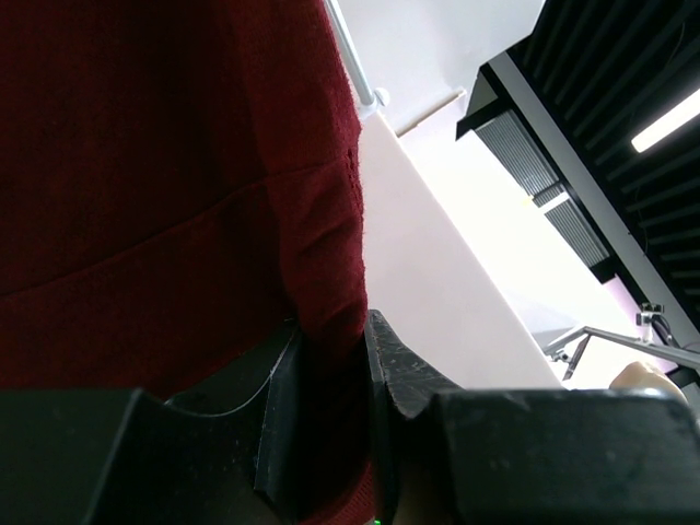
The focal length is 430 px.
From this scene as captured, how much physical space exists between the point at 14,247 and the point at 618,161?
385.7cm

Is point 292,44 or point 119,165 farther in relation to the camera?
point 119,165

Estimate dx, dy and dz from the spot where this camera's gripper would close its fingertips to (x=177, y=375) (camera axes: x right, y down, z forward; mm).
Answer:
(-57, 22, 3)

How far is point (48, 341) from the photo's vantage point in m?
0.146

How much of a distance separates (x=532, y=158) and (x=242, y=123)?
3946 mm

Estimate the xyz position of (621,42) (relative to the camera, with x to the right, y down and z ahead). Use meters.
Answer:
(1.582, -1.334, 2.492)

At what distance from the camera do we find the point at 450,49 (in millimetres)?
1238

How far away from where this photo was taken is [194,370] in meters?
0.153

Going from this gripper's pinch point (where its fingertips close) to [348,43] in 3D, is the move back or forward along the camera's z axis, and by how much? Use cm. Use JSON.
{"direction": "forward", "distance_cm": 34.4}

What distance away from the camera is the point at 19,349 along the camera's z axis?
147 mm

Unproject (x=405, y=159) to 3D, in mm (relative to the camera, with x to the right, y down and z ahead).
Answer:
(101, -211, 826)

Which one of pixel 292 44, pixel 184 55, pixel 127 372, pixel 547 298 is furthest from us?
pixel 547 298

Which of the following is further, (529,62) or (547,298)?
(529,62)

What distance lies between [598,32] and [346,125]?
10.638ft

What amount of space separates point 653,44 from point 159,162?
3017 millimetres

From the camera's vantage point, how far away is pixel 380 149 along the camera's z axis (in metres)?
0.836

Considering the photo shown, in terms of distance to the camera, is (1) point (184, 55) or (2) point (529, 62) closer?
(1) point (184, 55)

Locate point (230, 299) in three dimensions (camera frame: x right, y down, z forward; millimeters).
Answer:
(-42, 10, 147)

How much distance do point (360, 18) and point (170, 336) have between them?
89.9cm

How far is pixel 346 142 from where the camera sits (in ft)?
0.359

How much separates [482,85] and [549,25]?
0.846 metres

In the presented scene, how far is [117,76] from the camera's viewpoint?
0.439ft

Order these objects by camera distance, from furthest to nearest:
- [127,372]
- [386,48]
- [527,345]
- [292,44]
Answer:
[386,48] > [527,345] > [127,372] > [292,44]

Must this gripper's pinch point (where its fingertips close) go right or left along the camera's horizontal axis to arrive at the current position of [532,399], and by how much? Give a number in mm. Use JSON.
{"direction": "right", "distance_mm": 20}

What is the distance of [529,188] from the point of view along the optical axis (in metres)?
3.642

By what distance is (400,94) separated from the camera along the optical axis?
1307 millimetres

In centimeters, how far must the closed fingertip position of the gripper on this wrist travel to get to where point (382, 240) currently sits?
69.0
